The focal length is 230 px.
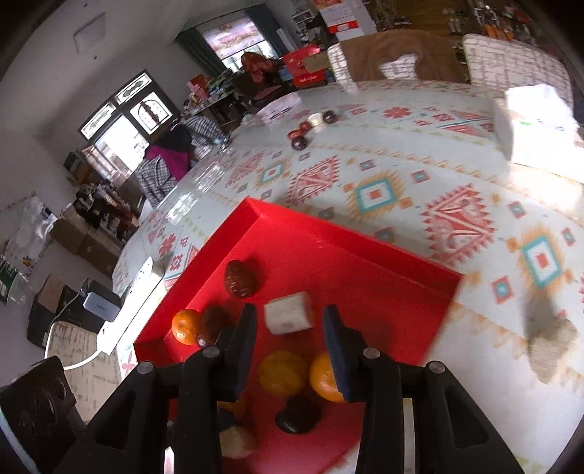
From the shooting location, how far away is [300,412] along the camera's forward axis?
11.3 centimetres

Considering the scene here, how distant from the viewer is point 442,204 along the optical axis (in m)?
0.171

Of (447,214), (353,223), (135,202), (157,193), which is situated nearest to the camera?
(447,214)

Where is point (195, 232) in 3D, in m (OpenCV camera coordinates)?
(-0.156, -0.033, 0.353)

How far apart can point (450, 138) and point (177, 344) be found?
429 millimetres

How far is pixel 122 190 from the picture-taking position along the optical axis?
3.534 m

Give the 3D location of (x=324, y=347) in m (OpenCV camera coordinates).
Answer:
(0.026, 0.070, 0.152)

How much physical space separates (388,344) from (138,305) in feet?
1.208

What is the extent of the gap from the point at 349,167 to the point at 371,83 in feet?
1.310

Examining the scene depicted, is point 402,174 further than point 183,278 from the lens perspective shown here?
No

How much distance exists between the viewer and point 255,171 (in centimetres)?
37.8

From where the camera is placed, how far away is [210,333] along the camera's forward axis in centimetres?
17.8

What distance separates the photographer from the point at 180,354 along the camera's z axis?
0.211 metres

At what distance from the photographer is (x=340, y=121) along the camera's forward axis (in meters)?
0.353

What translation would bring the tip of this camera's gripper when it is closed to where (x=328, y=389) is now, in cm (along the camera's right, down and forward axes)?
(2.2, 4.3, -1.9)

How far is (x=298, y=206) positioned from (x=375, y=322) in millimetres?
165

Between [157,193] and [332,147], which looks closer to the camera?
[332,147]

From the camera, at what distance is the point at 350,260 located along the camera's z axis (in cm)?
18.3

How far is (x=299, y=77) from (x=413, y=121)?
256.5cm

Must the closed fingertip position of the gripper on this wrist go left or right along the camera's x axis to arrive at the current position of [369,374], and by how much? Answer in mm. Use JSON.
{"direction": "right", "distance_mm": 27}

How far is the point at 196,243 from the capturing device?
1.088 feet

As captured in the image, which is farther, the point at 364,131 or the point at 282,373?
the point at 364,131

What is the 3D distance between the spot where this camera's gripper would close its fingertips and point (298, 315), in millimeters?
22

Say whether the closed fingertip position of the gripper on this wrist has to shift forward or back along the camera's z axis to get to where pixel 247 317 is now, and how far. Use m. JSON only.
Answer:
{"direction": "back", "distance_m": 0.025}

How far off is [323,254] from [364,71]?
0.761 m

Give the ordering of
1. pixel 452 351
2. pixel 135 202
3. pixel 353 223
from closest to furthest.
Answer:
pixel 452 351 → pixel 353 223 → pixel 135 202

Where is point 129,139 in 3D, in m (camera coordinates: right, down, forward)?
(-3.417, -2.429, 3.466)
